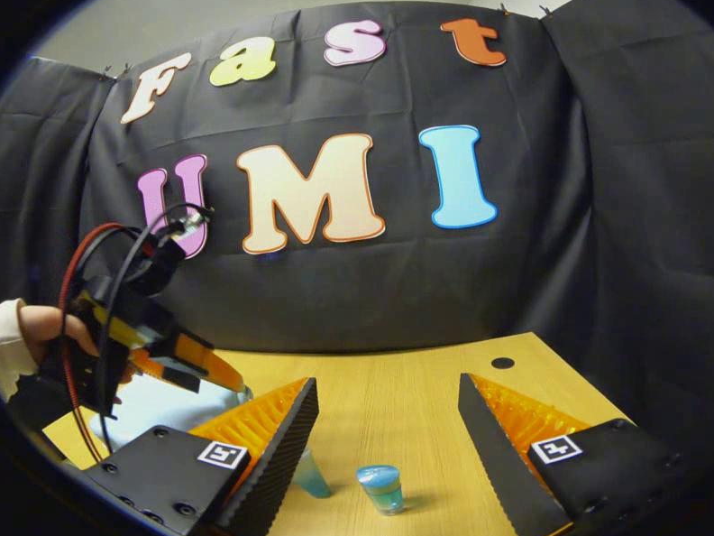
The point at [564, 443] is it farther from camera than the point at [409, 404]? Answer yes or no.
No.
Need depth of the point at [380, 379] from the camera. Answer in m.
0.613 m.
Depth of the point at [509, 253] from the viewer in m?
0.660 m.
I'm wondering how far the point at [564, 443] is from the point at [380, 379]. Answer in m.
0.602 m.
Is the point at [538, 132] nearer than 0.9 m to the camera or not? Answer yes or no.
Yes.
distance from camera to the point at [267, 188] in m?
0.696 m.
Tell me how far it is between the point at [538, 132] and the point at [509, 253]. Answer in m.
0.407 m.
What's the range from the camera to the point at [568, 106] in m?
0.553 m.
